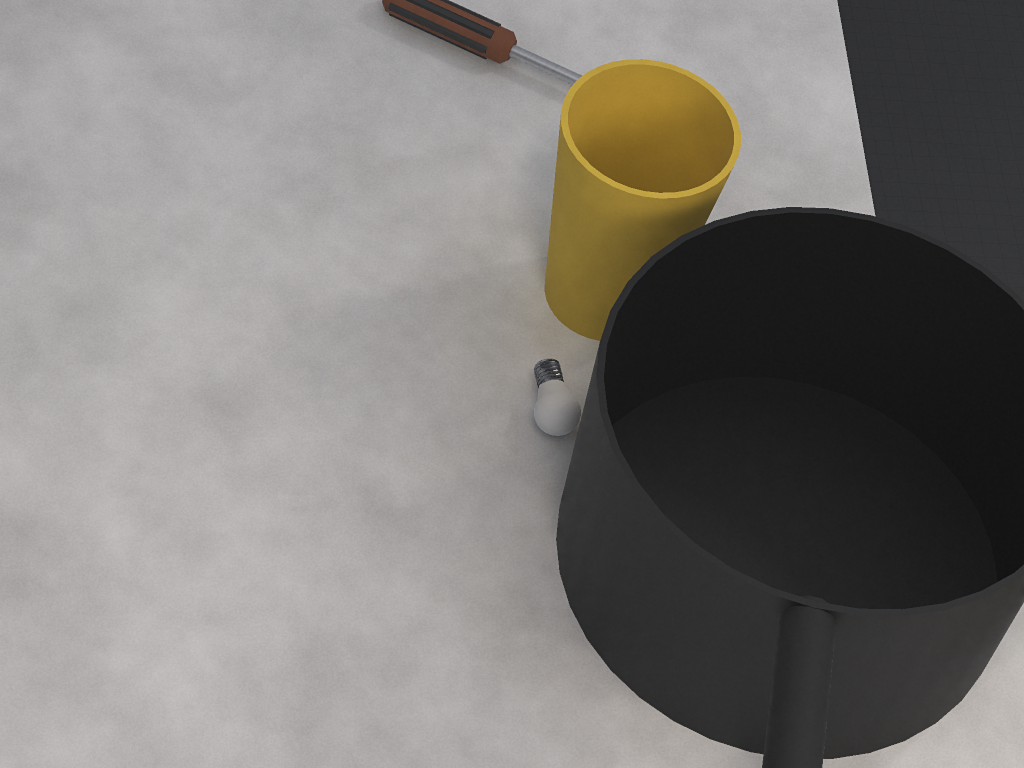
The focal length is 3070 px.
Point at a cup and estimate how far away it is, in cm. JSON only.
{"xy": [639, 149], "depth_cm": 134.8}
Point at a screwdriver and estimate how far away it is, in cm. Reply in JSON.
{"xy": [471, 33], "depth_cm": 144.4}
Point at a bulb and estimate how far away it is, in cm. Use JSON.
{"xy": [554, 400], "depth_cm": 131.7}
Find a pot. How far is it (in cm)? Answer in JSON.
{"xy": [803, 478], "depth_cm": 133.2}
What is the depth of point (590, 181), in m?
1.276
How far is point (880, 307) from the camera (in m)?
1.315
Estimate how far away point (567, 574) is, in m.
1.276
